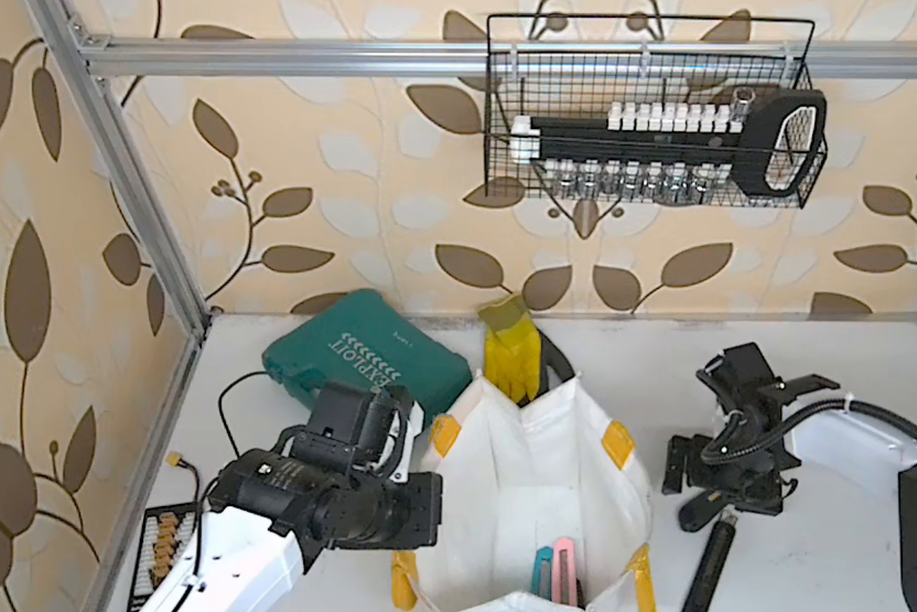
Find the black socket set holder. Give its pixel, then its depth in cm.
(681, 149), 86.0 cm
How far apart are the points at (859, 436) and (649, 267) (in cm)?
58.3
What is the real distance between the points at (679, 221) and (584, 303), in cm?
20.0
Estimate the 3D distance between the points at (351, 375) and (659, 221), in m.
0.47
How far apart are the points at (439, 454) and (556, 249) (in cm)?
45.3
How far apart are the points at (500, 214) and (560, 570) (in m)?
0.49
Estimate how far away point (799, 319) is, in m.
1.25
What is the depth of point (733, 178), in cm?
88.8
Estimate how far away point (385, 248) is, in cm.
116.7
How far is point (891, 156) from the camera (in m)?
1.05
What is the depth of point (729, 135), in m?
0.84
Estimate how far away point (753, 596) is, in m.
0.95
